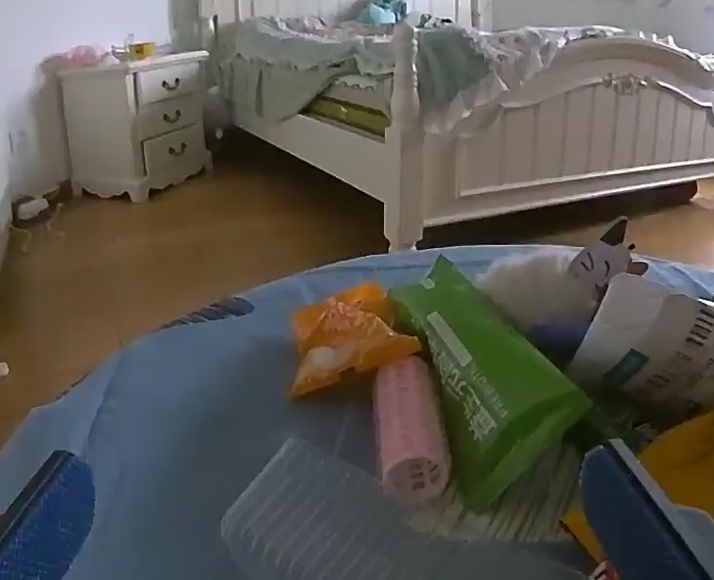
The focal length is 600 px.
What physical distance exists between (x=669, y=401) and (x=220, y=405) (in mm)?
189

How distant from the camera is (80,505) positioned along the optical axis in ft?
0.33

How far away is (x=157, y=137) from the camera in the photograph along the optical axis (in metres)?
2.41

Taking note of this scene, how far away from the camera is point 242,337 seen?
307mm

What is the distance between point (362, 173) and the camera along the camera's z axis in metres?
1.70

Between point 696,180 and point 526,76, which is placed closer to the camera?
point 526,76

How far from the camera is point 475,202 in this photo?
1.71 meters

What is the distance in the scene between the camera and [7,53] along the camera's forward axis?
2040 millimetres

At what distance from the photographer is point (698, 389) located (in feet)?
0.66

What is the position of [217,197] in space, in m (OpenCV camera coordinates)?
(-0.573, -0.382, 2.425)

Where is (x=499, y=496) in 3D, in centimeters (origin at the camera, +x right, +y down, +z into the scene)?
(5.1, 7.4, 20.4)

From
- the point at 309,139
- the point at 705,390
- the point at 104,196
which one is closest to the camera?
the point at 705,390

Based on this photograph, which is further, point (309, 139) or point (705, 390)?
point (309, 139)

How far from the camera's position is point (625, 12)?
3.49 metres

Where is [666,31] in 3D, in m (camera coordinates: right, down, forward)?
(2.055, -1.693, 3.342)

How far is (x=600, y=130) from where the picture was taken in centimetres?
185.6

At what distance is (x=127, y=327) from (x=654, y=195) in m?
2.17

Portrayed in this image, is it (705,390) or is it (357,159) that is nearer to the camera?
(705,390)

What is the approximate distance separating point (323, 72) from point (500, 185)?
702 mm

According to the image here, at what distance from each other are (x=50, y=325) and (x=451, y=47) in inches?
50.91

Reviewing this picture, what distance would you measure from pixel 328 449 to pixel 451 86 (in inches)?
54.98

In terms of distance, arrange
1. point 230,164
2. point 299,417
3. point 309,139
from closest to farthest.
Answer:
point 299,417 → point 309,139 → point 230,164

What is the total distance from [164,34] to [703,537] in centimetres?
325.9
